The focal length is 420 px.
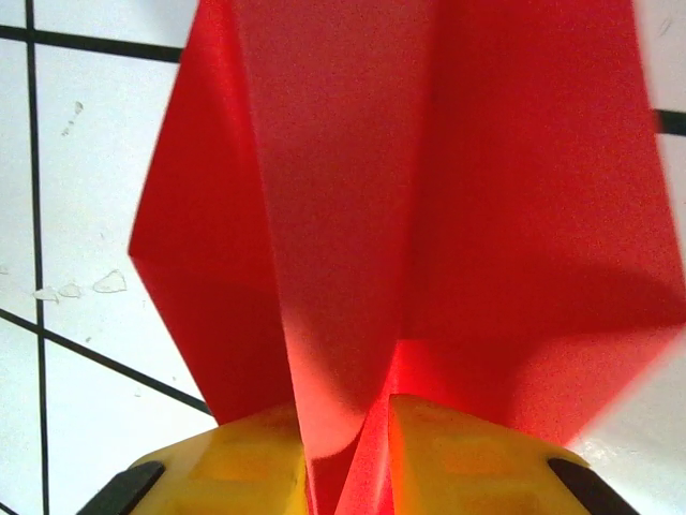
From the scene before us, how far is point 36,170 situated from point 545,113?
151mm

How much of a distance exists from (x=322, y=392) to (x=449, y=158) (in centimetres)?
5.1

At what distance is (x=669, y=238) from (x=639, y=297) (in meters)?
0.012

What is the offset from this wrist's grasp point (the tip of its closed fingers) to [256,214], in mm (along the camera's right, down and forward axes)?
(-23, -46, 8)

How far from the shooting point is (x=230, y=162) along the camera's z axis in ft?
0.332

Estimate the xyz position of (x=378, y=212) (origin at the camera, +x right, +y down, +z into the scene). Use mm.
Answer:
(6, -9, 75)

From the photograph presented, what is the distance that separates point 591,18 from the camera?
73 millimetres

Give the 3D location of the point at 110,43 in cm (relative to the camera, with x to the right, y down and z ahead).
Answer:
(-6.5, -6.1, 11.7)

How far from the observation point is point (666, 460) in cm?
8.6

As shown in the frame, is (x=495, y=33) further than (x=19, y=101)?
No

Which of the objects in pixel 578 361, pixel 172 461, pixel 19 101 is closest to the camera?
pixel 172 461

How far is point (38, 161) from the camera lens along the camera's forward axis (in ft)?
0.451

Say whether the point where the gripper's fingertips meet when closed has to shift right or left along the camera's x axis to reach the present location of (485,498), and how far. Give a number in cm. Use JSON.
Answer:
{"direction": "right", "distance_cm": 1.7}

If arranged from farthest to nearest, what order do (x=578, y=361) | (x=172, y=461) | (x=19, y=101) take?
(x=19, y=101) > (x=578, y=361) > (x=172, y=461)

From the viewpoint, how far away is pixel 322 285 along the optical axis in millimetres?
67

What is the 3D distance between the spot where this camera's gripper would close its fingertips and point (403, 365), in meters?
0.016

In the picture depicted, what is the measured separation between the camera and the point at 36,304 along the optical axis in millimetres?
154

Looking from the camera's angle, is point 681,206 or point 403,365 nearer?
point 681,206

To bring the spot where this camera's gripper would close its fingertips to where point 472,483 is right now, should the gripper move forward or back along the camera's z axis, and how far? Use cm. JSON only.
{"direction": "back", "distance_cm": 3.5}

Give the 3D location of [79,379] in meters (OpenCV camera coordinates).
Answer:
(-0.096, 0.043, 0.153)

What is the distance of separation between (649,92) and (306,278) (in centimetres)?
6.9

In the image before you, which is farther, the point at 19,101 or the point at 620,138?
the point at 19,101

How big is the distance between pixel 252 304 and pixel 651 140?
0.289 feet

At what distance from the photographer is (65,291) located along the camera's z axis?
0.146 m

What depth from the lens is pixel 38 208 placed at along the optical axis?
0.467 feet

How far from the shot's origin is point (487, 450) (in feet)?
0.227
